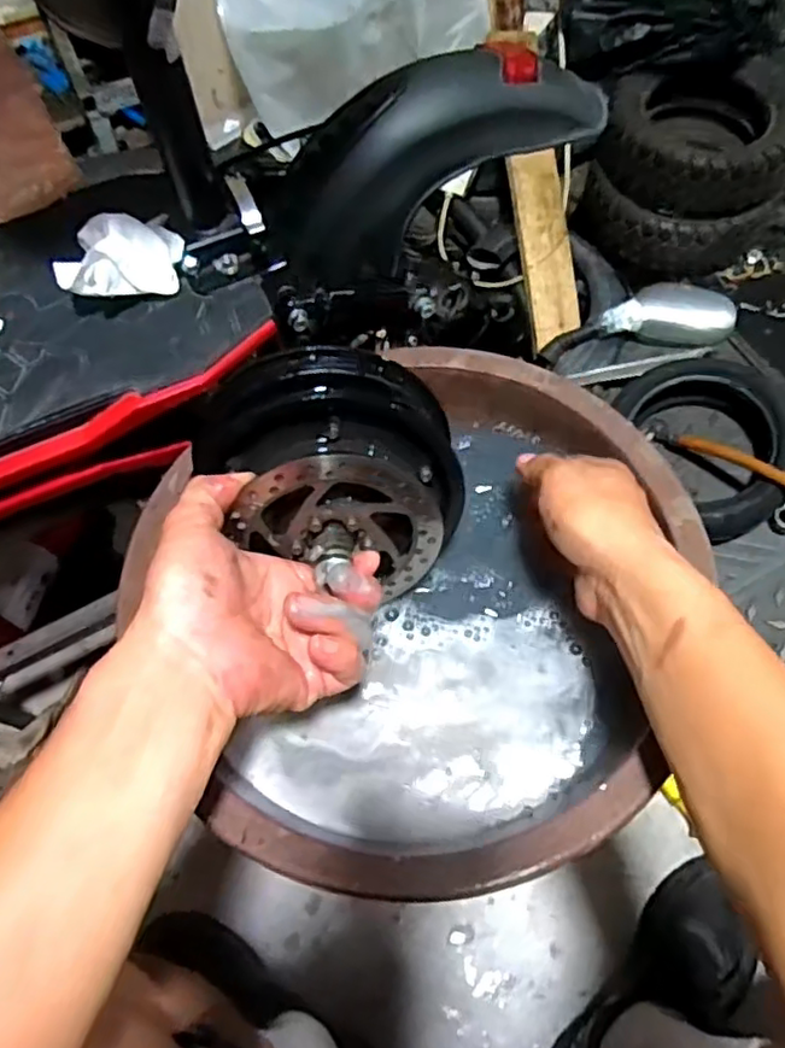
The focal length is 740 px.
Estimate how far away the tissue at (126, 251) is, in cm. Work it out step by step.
Edge pixels: (52, 266), (177, 272)
Physical size ≈ 9.0 cm
Size in the image = sqrt((177 - 52)^2 + (272 - 266)^2) = 125 px
Depth = focal length * physical size / size in the image = 740 * 9.0 / 125 = 53.3 cm
